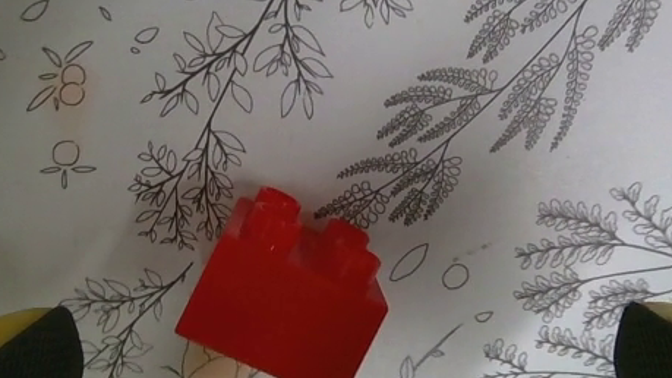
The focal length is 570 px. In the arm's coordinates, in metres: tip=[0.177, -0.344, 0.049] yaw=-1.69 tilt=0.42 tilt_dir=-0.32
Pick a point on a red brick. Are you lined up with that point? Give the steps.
Red brick: pixel (287, 292)
Spot straight below the gripper: (343, 320)
Gap right in the image ≈ -0.010 m
Gap up in the image ≈ 0.005 m
Image right, in the arm's axes = (cos(yaw), sin(yaw)) = (cos(-1.69), sin(-1.69)) = (-0.119, -0.993)
Image up, in the arm's axes = (-sin(yaw), cos(yaw)) = (0.993, -0.119)
Move = gap right * image right + gap up * image up = -0.010 * (-0.119, -0.993) + 0.005 * (0.993, -0.119) = (0.006, 0.009) m
New position = tip + move = (0.177, -0.344) + (0.006, 0.009) = (0.183, -0.335) m
Length of the move = sqrt(0.006^2 + 0.009^2) = 0.011 m
Lined up (within 0.02 m)? 0.011 < 0.02, so yes
